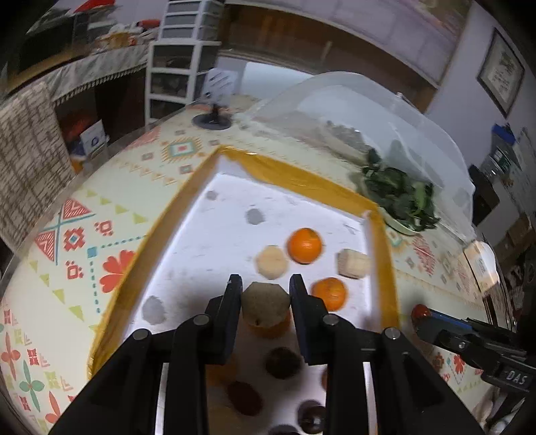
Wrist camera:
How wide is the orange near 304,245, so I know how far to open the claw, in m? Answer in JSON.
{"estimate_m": 0.036}
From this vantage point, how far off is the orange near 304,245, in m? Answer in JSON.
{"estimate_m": 0.196}
